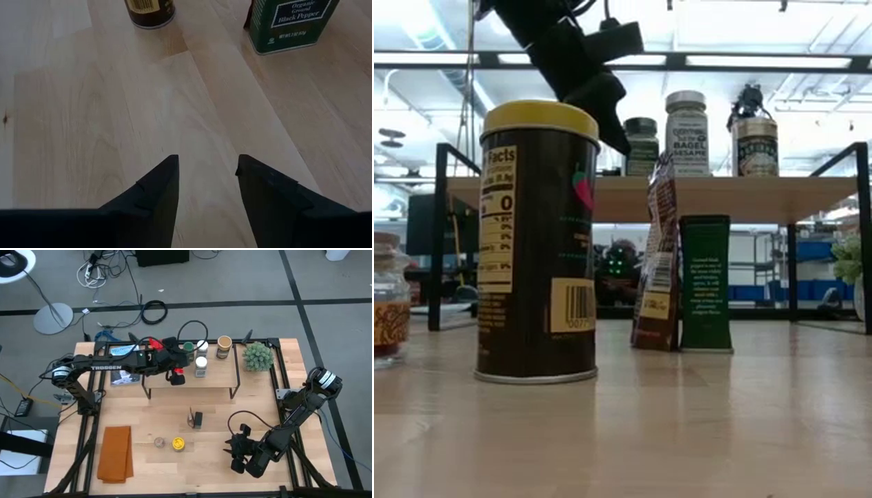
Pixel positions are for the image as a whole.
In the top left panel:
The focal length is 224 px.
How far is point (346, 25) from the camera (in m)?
0.212
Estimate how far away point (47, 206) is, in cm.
16.5
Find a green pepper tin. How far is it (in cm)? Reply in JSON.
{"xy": [294, 25], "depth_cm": 18.0}
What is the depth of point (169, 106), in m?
0.191
